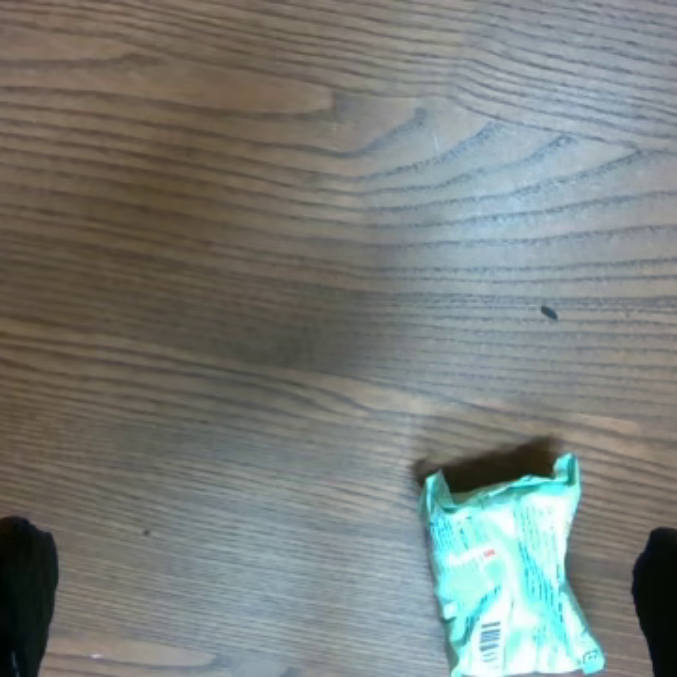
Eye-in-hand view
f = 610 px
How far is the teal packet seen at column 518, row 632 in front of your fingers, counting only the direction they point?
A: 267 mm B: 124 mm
B
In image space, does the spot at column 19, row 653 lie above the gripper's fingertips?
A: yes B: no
B
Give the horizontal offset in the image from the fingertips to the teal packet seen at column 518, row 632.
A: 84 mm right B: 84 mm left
A
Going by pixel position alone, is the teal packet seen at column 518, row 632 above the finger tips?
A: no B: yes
A
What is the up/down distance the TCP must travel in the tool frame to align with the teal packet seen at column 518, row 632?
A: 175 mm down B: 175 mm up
A
